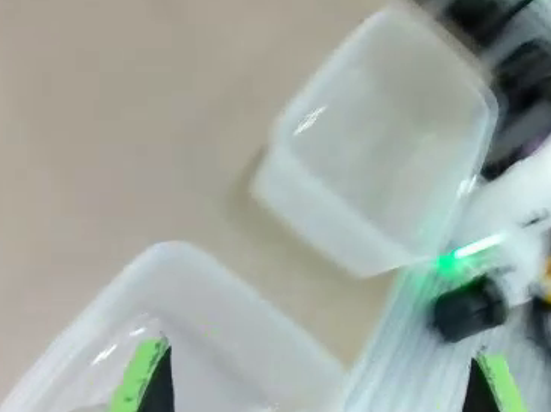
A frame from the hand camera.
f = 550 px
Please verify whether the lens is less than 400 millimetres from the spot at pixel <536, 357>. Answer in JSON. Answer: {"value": false}
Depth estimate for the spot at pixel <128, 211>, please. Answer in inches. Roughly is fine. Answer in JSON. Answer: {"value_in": 20}
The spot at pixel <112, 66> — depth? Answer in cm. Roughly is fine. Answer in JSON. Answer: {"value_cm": 58}
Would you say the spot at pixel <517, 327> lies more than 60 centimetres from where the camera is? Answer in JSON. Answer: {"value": true}
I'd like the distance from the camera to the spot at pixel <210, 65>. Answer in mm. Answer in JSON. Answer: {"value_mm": 640}
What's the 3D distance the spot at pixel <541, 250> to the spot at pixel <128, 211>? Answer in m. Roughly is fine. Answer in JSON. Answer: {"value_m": 0.67}
